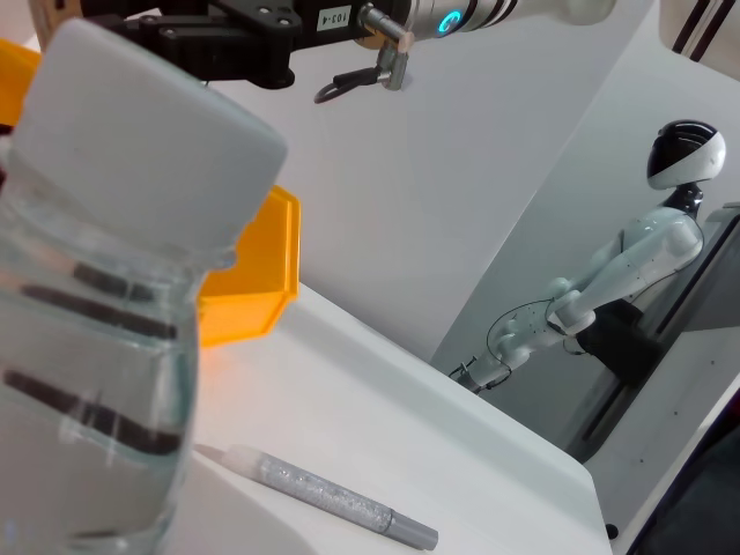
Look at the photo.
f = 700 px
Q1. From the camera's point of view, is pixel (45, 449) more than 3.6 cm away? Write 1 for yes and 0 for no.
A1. 1

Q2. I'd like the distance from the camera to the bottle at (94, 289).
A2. 8.5 cm.

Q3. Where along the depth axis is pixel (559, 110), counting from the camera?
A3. Pixel (559, 110) sits about 78.7 cm away.

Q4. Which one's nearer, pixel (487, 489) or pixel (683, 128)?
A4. The nearer one is pixel (487, 489).

